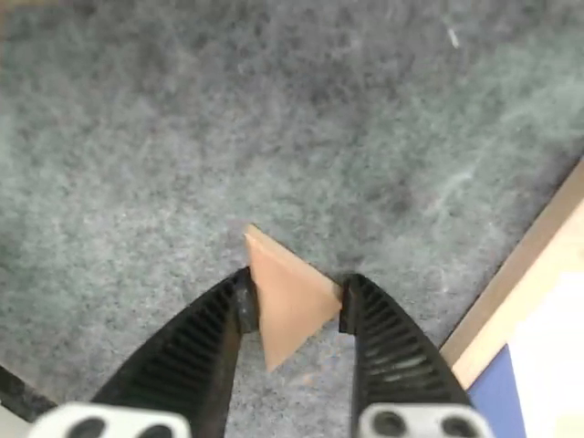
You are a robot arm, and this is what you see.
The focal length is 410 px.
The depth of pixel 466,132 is 0.113m.
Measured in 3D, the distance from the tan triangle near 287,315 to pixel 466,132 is 0.072m.
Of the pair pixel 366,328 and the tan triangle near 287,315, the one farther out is the tan triangle near 287,315.
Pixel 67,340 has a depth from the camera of 0.131m.
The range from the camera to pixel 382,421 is 0.075m.
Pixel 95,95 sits 0.102m from the camera.
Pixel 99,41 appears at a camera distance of 0.097m.
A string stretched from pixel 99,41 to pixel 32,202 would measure 0.047m.
